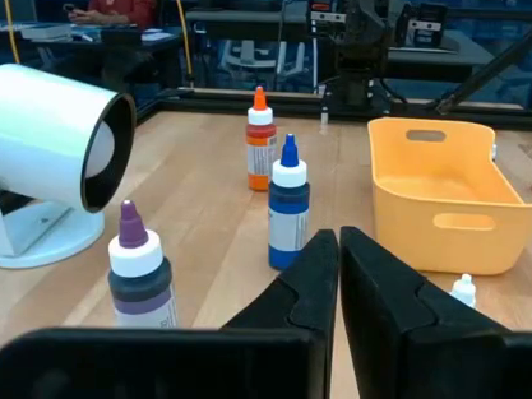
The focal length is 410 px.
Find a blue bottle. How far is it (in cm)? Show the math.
Location: (288, 203)
Edges: (269, 201), (307, 202)
Apparent size = √((307 − 269)² + (202 − 201)²) = 38 px
Real size ≈ 3.1 cm
Depth = focal length × real size ÷ apparent size = 410 × 3.1 ÷ 38 = 33.4 cm
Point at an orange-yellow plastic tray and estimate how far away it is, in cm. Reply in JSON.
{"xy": [456, 221], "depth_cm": 34.1}
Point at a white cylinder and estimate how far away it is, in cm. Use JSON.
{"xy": [27, 112], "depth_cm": 30.9}
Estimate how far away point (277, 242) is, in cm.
34.9
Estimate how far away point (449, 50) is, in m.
1.091
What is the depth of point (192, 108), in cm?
77.4
